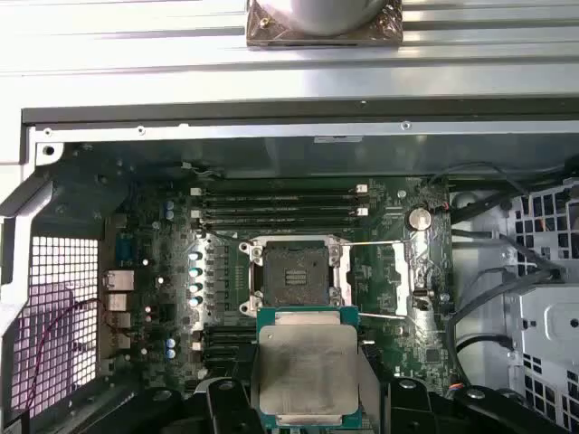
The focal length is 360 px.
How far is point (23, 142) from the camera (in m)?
0.189
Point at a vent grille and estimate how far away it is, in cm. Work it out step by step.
Location: (63, 262)
Endpoints: (52, 404), (62, 237)
Size in pixels = √((62 - 52)² + (404 - 237)²) = 167 px
Real size ≈ 11.2 cm
Distance = focal length × real size / size in pixels = 360 × 11.2 / 167 = 24.1 cm
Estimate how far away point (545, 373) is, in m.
0.296
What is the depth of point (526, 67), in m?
0.352
